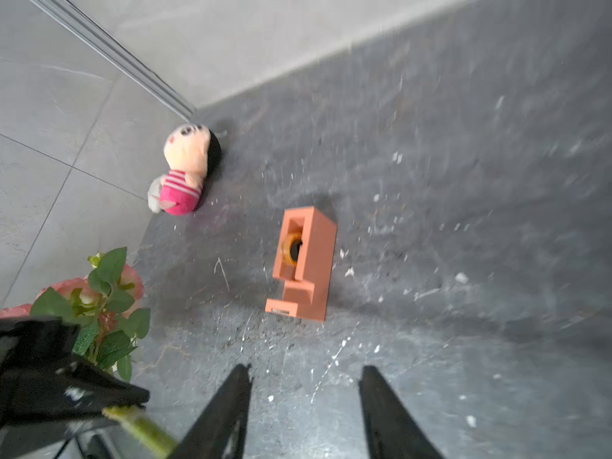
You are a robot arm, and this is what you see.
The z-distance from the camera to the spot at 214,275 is 444 mm.
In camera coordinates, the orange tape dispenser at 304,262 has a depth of 271 mm.
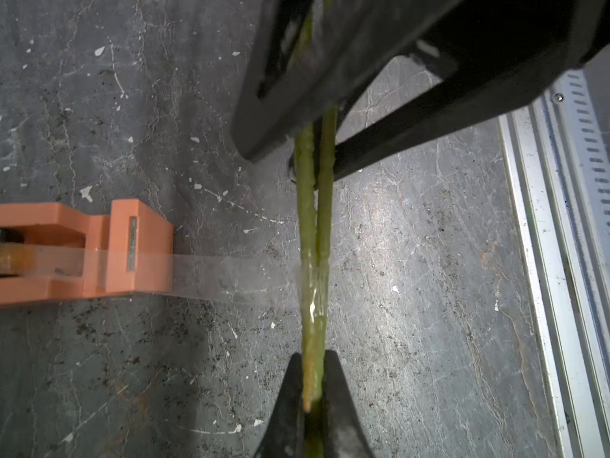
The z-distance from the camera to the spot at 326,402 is 74 mm.
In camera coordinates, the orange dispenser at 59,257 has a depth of 143 mm.
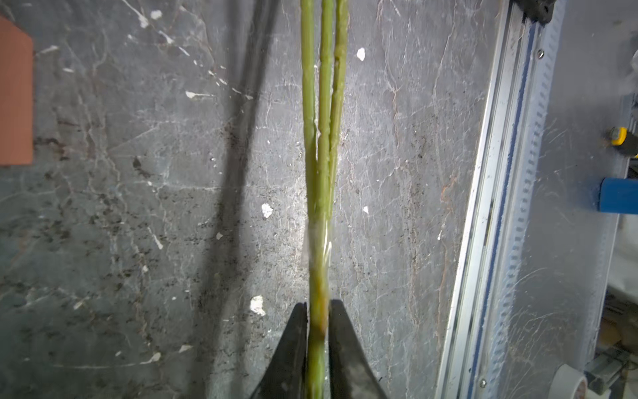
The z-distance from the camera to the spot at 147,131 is 99 mm.
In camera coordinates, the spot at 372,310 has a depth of 171 mm.
